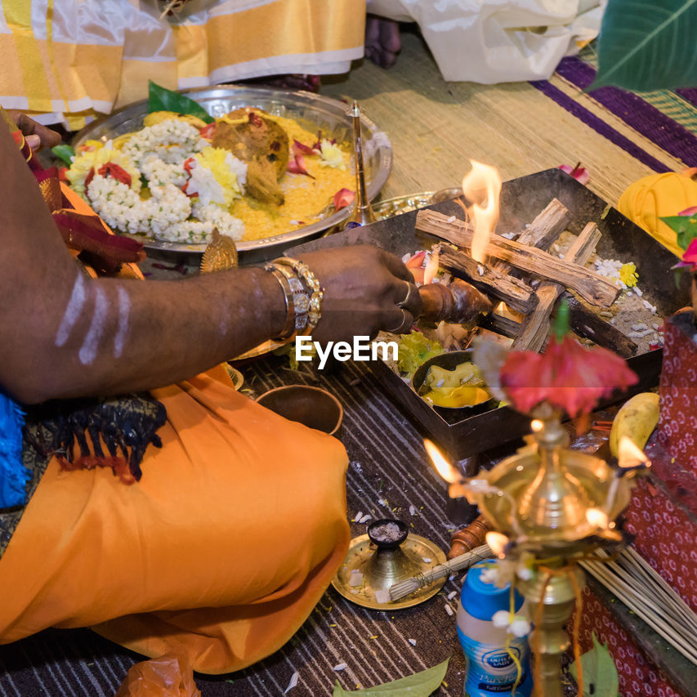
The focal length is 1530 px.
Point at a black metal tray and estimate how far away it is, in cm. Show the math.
Location: (516, 216)
Opposite edges: (381, 377), (641, 230)
Apparent size = √((641 - 381)² + (377 - 230)²) = 299 px
Real size ≈ 39.0 cm
Distance from the camera = focal length · real size / apparent size = 1530 · 39.0 / 299 = 199.6 cm
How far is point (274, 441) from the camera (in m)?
1.581
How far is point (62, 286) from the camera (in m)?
1.341
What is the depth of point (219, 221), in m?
2.193
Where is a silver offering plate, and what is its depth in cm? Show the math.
Location: (276, 107)
Opposite edges: (72, 141), (389, 160)
Apparent size = √((389 - 72)² + (160 - 141)²) = 318 px
Real size ≈ 51.6 cm
Distance from the camera = focal length · real size / apparent size = 1530 · 51.6 / 318 = 248.3 cm
